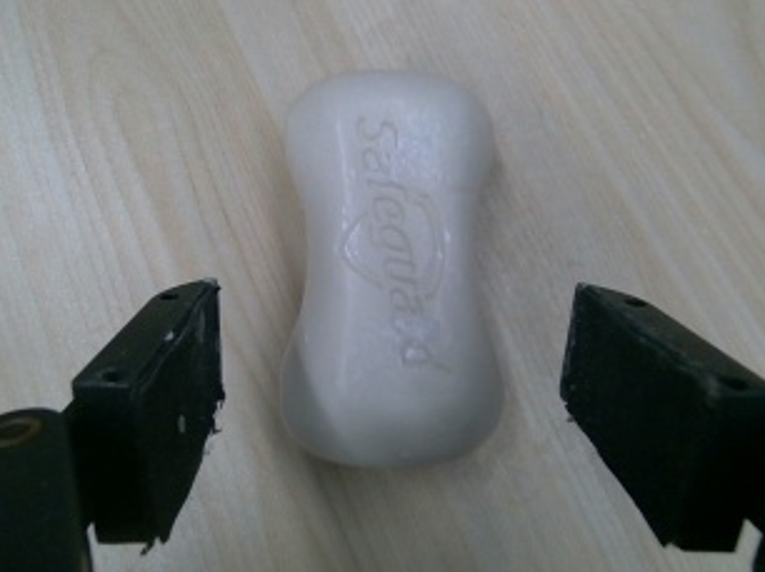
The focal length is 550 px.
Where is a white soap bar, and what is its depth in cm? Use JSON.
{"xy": [393, 393], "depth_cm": 11.3}
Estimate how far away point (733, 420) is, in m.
0.065
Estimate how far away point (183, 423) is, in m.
0.081
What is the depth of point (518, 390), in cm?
14.7
